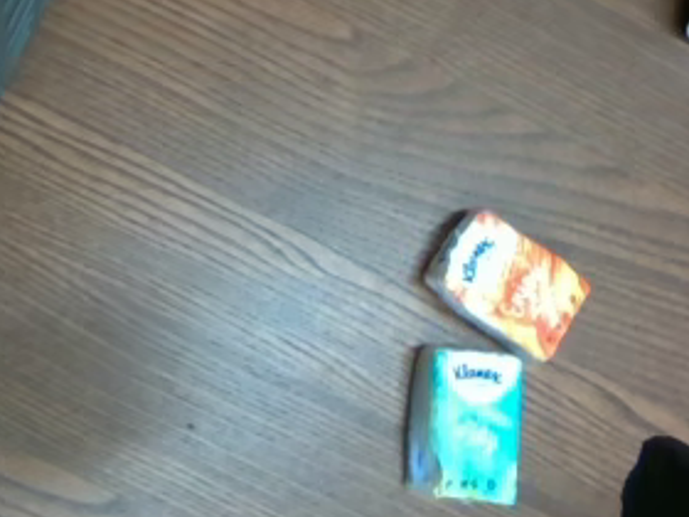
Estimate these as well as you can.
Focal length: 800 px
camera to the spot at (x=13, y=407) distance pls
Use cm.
39.1 cm
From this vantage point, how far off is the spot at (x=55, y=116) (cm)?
40.5 cm
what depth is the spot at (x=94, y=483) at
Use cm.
40.0 cm
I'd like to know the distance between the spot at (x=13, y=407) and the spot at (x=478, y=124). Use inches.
11.8 in
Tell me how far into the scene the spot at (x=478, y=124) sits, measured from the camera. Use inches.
18.6 in
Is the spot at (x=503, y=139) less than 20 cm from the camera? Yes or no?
no
